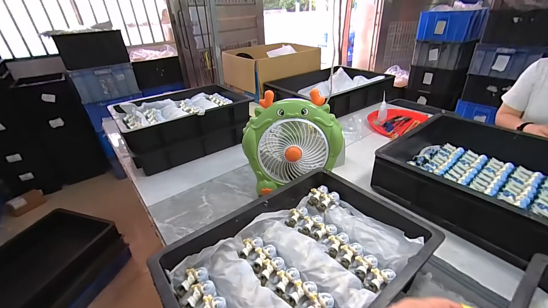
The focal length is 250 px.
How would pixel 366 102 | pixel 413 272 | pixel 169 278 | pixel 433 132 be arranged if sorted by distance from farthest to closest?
pixel 366 102 > pixel 433 132 > pixel 169 278 > pixel 413 272

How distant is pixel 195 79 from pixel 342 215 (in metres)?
2.09

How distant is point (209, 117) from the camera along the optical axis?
0.86 m

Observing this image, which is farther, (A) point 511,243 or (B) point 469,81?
(B) point 469,81

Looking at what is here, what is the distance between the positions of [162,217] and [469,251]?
0.73m

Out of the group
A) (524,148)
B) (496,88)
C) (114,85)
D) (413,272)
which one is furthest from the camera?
(114,85)

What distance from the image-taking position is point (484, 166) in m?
0.73

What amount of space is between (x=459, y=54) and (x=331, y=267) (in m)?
2.11

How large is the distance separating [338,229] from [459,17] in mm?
2096

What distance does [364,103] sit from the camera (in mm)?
1213

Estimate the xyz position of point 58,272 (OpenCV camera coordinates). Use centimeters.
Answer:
(-105.5, 57.9, 122.4)

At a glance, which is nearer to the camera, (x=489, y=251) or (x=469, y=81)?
(x=489, y=251)

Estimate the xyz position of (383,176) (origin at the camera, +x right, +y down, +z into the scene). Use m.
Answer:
(0.300, 0.062, 0.683)

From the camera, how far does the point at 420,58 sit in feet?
6.90

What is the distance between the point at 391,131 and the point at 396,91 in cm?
166.7

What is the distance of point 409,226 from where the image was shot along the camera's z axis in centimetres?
50.0

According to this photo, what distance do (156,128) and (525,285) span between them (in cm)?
86.1

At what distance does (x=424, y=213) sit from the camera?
0.62 meters

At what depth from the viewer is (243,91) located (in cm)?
150.9

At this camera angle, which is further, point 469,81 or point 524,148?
point 469,81

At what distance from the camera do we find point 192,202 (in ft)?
2.33

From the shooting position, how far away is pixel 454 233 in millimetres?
572

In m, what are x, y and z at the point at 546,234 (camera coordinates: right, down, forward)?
(0.467, 0.138, 0.429)
